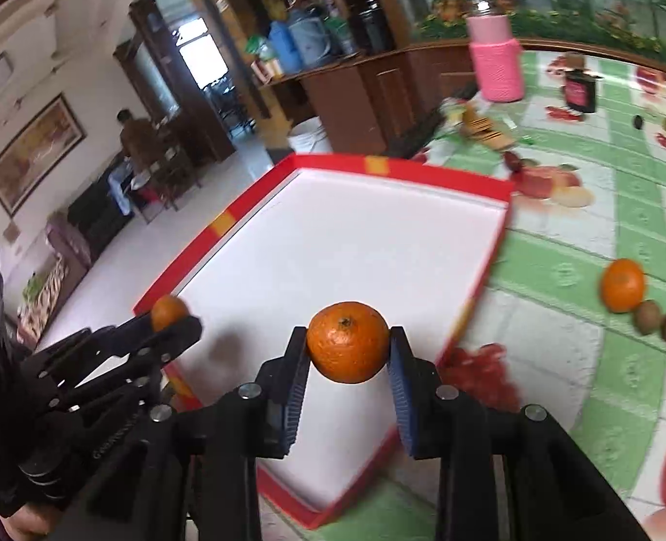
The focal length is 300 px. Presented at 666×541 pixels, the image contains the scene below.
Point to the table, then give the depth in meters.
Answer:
(567, 252), 0.171 meters

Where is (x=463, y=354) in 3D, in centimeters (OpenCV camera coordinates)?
(7.7, 5.1, 16.2)

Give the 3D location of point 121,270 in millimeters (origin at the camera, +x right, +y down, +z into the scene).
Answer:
(-2117, 22, 2439)

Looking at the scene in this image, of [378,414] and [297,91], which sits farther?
[297,91]

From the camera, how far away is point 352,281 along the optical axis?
0.221 m

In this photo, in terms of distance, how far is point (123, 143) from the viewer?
225.7cm

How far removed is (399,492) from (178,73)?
3.856 meters

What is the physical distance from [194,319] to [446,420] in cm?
15.6

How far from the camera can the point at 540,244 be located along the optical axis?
7.34 inches

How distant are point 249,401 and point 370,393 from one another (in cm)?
10.5

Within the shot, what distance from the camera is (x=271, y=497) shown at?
115mm

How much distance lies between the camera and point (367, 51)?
3.800 feet

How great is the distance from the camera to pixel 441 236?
22.0cm

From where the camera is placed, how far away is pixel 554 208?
0.657ft

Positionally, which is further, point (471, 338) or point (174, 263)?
point (174, 263)

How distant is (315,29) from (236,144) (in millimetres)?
2828

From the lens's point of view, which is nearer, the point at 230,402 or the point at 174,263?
the point at 230,402

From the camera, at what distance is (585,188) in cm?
19.6
